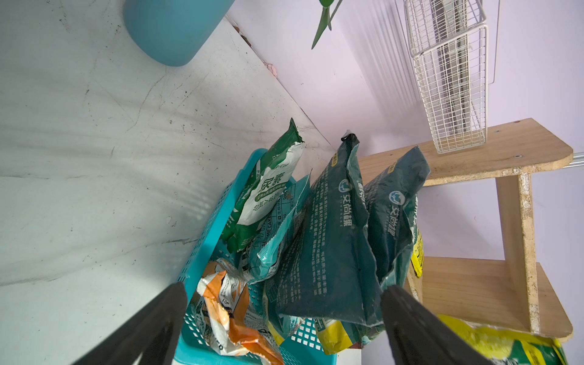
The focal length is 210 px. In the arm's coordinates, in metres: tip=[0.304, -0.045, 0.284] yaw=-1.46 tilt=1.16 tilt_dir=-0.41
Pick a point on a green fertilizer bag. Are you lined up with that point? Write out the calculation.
Green fertilizer bag: pixel (240, 227)
Going straight down, the gripper lands at: (124, 290)
Offset right in the image ≈ 0.089 m
Offset up in the image ≈ 0.073 m
Image right, in the arm's axes = (cos(yaw), sin(yaw)) = (cos(-1.46), sin(-1.46)) = (0.111, -0.994)
Image up, in the arm's axes = (-sin(yaw), cos(yaw)) = (0.994, 0.111)
Move = offset right × image right + offset up × image up = 0.089 × (0.111, -0.994) + 0.073 × (0.994, 0.111) = (0.082, -0.080) m
Target = tip + move = (0.304, -0.045) + (0.082, -0.080) = (0.386, -0.125) m
Distance to move = √(0.082² + (-0.080)²) = 0.115 m
Lined up (within 0.02 m)? 0.115 ≥ 0.02, so no
